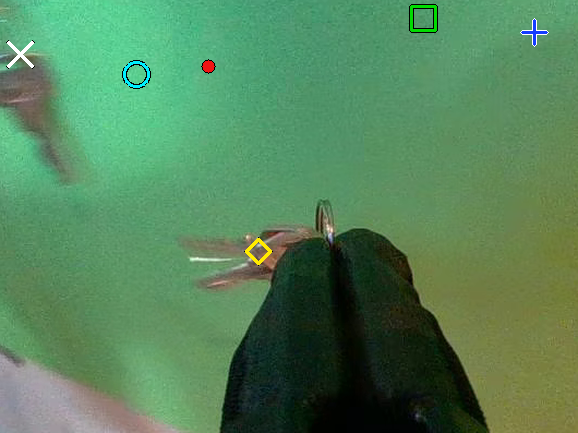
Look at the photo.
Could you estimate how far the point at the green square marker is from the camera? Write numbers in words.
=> nine centimetres
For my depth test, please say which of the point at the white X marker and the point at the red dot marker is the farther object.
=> the point at the white X marker
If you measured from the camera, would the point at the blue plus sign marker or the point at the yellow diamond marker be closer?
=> the point at the blue plus sign marker
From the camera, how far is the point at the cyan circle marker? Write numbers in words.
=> fourteen centimetres
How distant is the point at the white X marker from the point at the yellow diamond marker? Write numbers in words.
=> eleven centimetres
